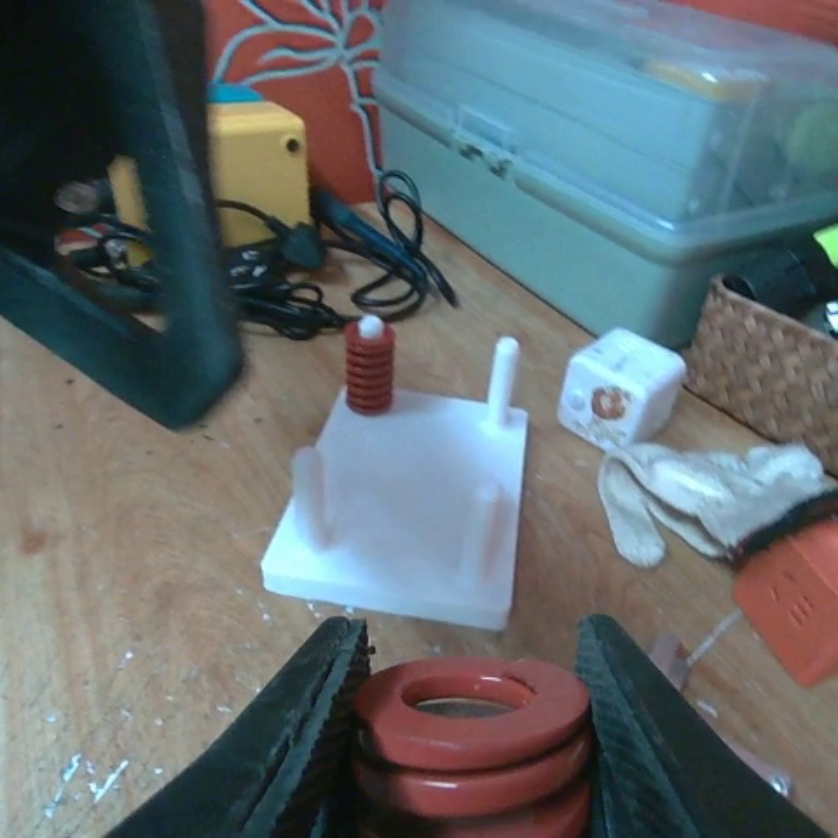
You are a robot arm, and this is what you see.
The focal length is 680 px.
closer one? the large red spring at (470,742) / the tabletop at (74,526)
The large red spring is nearer the lens.
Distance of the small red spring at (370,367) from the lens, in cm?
Approximately 39.6 centimeters.
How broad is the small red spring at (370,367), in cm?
About 2.7 centimeters, judging by the image.
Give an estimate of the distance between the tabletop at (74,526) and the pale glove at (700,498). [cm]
About 32.1 centimeters.
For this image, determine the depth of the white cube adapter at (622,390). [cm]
It's about 40.4 centimeters away.
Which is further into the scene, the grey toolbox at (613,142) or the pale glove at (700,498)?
The grey toolbox is more distant.
